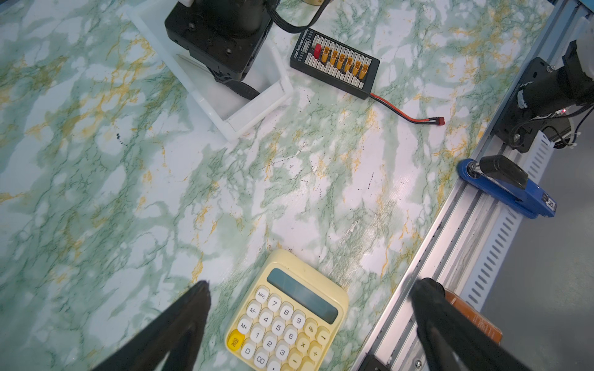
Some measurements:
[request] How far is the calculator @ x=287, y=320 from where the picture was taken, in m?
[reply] 0.269 m
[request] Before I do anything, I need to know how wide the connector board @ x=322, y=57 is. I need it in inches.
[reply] 2.8 in
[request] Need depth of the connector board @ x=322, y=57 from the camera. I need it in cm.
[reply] 34.9 cm
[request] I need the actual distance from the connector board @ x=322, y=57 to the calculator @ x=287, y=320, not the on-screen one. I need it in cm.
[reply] 37.1 cm
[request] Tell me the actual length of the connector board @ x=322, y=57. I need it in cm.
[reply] 14.2 cm
